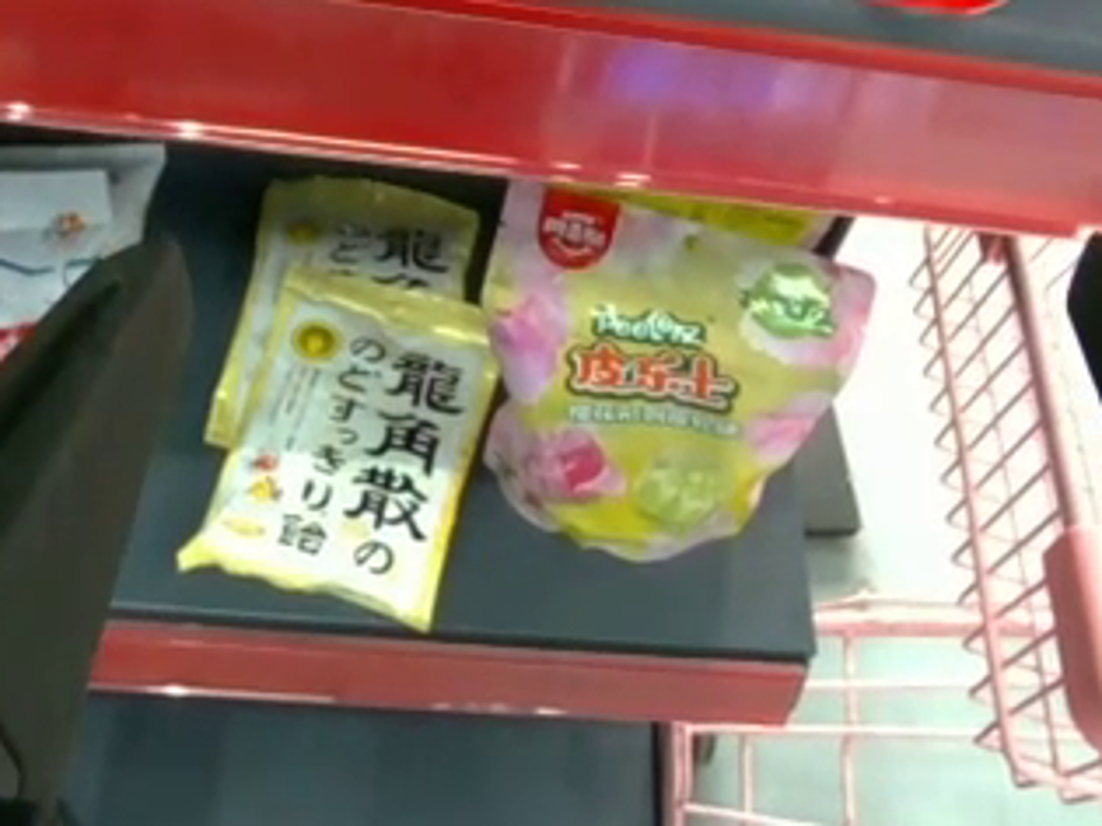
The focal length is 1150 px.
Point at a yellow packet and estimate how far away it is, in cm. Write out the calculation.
Position in the image: (334, 512)
Opposite edges: (250, 415), (466, 474)
Apparent span = sqrt((466 - 250)^2 + (474 - 415)^2) = 224 px
Real span ≈ 12.0 cm
Depth = focal length * real span / apparent span = 1150 * 12.0 / 224 = 61.6 cm
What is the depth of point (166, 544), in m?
0.593
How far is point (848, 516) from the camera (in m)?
1.197
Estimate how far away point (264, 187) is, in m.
0.732
